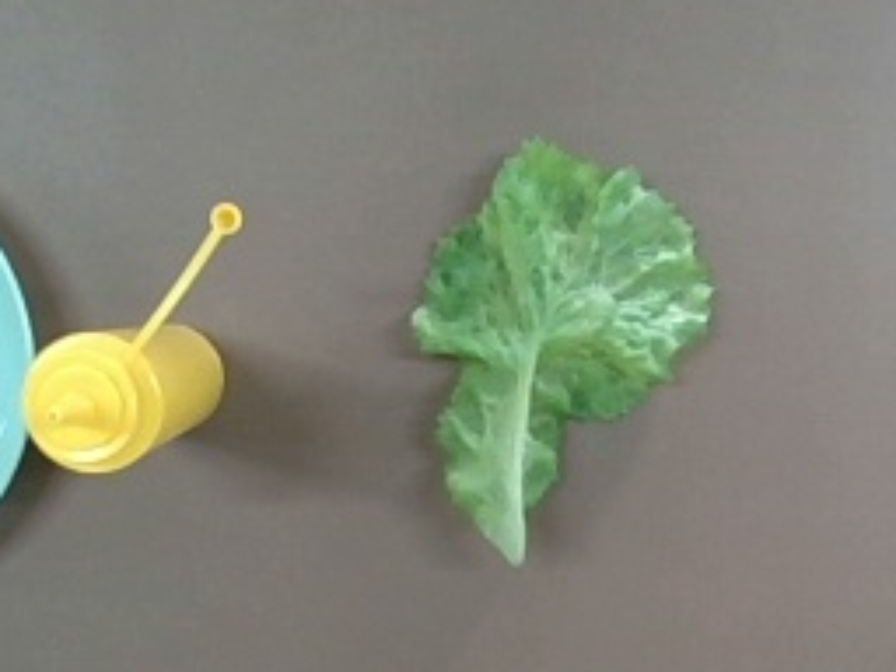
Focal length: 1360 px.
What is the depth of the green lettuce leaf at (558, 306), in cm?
57.9
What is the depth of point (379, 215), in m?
0.59
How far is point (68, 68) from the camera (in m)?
0.57
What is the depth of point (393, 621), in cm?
61.5
